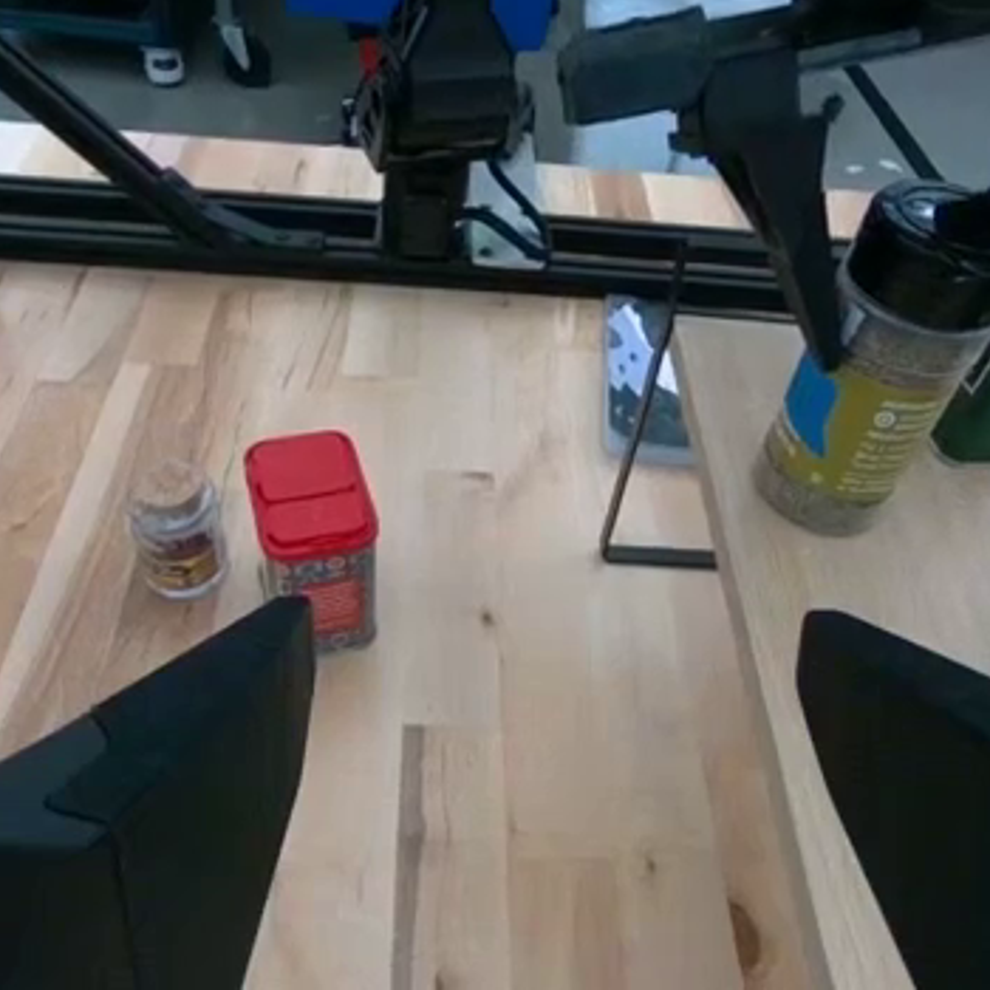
If this photo were printed across a two-page spread, which page would the lid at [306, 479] be on, right or left?
Answer: left
Which of the image's two halves, left or right, should you print if you want the lid in the print?
Answer: left
